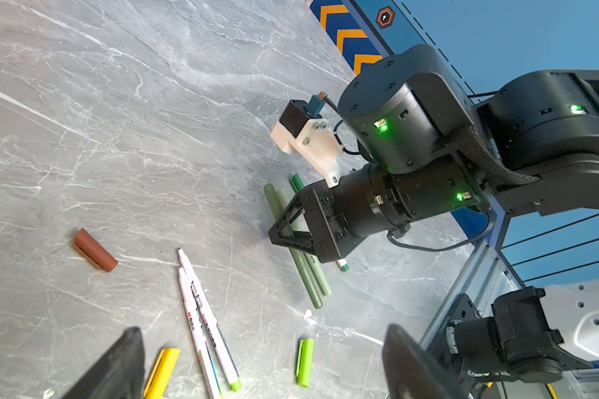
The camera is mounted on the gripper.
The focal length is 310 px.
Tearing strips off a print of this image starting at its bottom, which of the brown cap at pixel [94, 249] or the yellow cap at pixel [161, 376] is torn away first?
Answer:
the yellow cap
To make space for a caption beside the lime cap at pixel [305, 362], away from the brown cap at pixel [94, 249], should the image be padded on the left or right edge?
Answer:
right
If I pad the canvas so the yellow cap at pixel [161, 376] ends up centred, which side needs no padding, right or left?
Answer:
right
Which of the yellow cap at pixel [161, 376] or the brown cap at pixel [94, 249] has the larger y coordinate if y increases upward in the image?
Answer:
the brown cap
